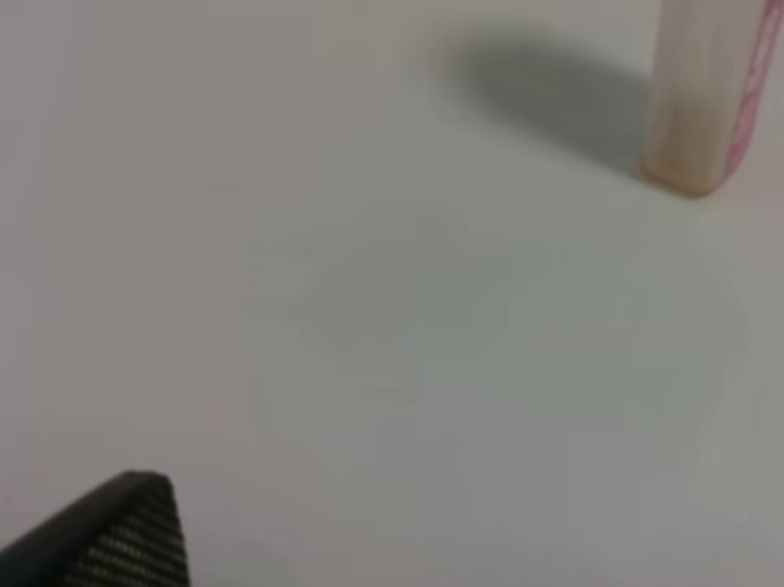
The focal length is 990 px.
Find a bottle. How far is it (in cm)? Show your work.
Pixel: (719, 58)
Opposite edges: (658, 28), (772, 59)
Apparent span = √((772 − 658)² + (59 − 28)²) = 118 px
True span ≈ 4.2 cm
Depth = focal length × true span / apparent span = 990 × 4.2 / 118 = 35.2 cm
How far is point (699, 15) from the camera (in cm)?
31.8
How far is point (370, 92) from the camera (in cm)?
41.3
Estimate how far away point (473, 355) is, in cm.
33.2
